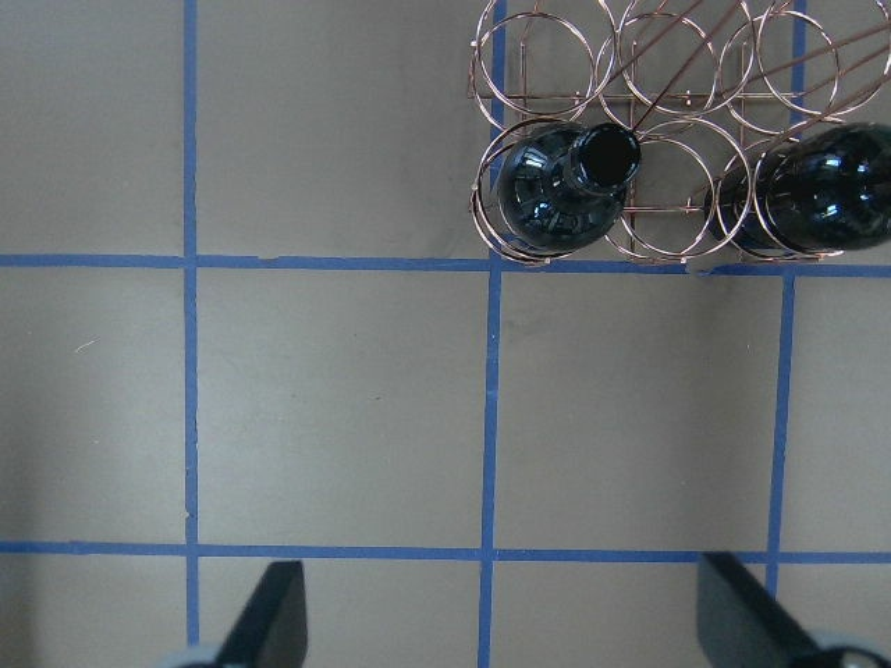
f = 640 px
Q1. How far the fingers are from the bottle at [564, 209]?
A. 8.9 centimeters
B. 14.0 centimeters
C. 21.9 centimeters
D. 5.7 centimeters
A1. C

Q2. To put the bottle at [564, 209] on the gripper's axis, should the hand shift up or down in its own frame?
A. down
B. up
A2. B

